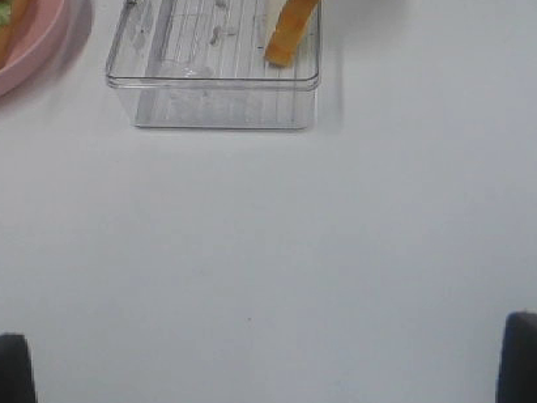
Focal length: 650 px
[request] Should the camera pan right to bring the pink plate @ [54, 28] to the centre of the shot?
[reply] no
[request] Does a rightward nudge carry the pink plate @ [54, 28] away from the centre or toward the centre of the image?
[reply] toward the centre
